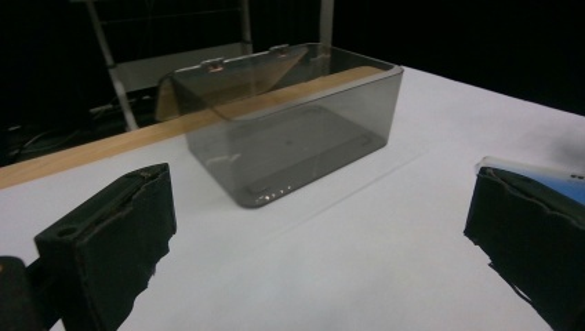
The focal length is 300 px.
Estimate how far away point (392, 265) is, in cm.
24.6
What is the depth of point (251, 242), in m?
0.267
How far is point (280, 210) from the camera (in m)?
0.299
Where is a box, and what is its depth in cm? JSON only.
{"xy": [283, 112], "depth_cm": 25.8}
